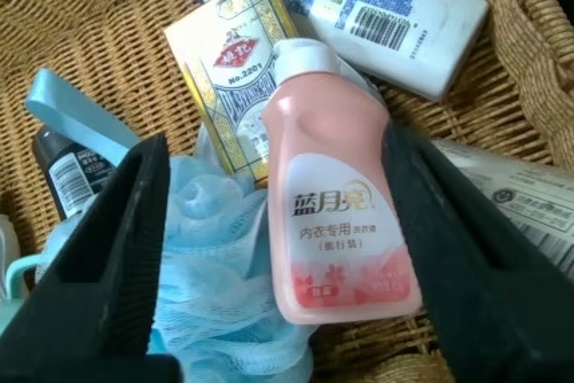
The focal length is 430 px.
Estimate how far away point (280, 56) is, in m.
0.184
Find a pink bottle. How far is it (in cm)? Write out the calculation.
Position in the image: (343, 265)
Edges: (318, 42), (351, 320)
Apparent size = √((351 - 318)² + (320 - 42)²) = 280 px
True size ≈ 10.7 cm
Depth = focal length · true size / apparent size = 430 · 10.7 / 280 = 16.4 cm
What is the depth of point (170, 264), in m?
0.174
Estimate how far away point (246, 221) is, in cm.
18.9
